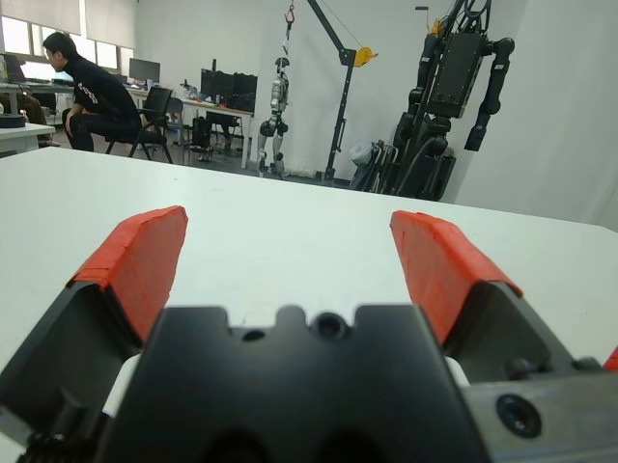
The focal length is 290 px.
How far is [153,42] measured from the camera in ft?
13.157

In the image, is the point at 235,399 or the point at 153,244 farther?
the point at 153,244

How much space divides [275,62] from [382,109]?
1200 mm

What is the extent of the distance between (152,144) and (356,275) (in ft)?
8.727

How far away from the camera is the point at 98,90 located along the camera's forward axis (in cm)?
201.0

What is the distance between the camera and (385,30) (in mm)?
2838

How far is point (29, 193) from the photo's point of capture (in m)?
0.382

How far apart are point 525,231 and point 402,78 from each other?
300.3cm

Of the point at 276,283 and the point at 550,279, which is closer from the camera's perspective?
the point at 276,283

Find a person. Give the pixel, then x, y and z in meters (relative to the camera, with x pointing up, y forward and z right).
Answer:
(92,101), at (0.996, 2.039, -1.403)

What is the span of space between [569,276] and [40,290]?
24.21 inches

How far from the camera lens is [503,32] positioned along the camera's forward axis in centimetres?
194.2

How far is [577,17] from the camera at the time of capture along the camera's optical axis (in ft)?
5.595

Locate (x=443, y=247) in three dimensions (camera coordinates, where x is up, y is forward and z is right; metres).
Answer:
(-0.002, 0.094, 0.049)

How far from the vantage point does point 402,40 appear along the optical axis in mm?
2858

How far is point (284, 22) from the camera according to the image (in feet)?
8.892

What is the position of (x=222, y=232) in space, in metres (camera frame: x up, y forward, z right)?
(0.012, 0.363, -0.085)

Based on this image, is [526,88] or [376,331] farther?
[526,88]
